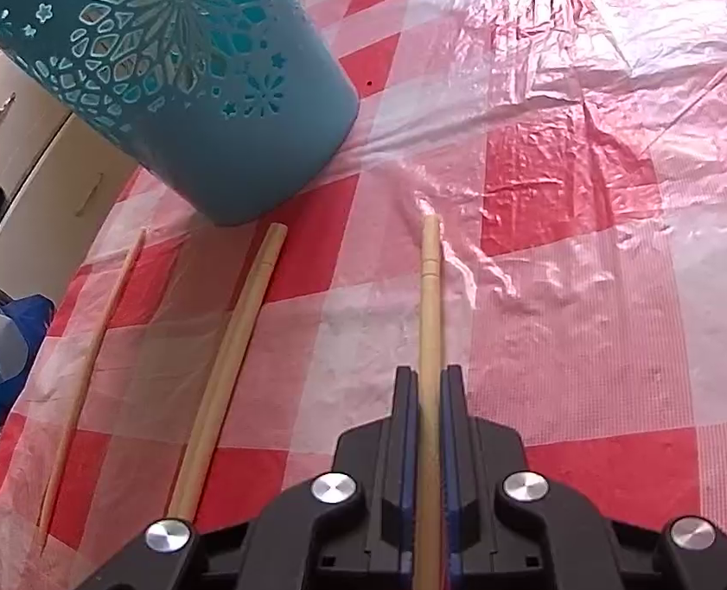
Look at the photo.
The nearer to the camera, of the point at column 636, row 512 and the point at column 595, row 544, is the point at column 595, row 544.
The distance from the camera to the point at column 231, row 22 is 17.4 cm.
The image puts the point at column 95, row 397 at a depth of 24.1 cm.
Of the point at column 241, row 402 and the point at column 416, row 85, the more remote from the camera is the point at column 416, row 85.
The distance between the lens and the point at column 185, row 309 is 23.3 cm.
Going straight from the point at column 241, row 402 to the point at column 231, row 22 covers 13.6 cm.
